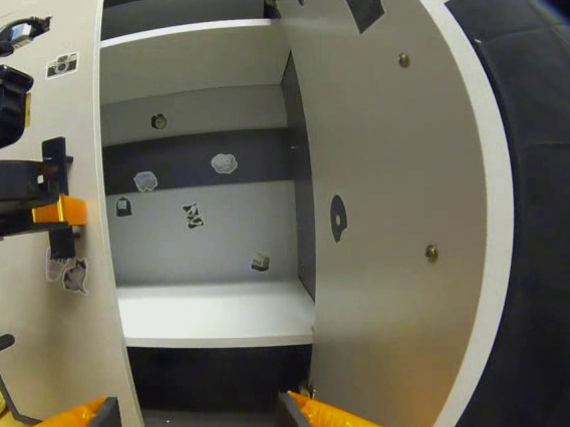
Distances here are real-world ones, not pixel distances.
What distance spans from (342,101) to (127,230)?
1.755 feet

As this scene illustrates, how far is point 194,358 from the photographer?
1.860ft

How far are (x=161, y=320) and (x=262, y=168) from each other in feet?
1.24

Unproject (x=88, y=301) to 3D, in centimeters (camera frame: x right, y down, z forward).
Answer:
(-22.0, 11.1, 30.1)

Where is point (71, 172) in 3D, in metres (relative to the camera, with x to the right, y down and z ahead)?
(-0.230, -0.060, 0.297)

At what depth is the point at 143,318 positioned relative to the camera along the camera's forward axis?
40.4cm

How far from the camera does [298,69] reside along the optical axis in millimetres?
341

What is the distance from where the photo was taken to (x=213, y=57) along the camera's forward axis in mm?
473

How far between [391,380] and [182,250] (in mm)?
533

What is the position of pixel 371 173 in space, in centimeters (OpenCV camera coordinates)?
(5.5, -2.9, 19.6)

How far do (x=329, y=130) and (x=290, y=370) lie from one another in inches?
19.20

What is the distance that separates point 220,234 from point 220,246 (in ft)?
0.09

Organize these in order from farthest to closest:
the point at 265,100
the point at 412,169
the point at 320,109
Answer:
the point at 265,100, the point at 320,109, the point at 412,169

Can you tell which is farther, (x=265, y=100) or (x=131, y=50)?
(x=265, y=100)

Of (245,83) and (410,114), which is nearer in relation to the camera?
(410,114)

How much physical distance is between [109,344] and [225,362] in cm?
31.3

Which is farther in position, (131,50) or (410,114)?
(131,50)

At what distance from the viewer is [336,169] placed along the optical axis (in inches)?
10.48

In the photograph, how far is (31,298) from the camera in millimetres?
289

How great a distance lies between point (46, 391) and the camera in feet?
0.96

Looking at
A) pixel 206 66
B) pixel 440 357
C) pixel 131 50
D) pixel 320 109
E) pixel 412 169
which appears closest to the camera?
pixel 440 357

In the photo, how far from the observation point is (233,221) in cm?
62.3

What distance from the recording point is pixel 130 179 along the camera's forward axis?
1.952 ft
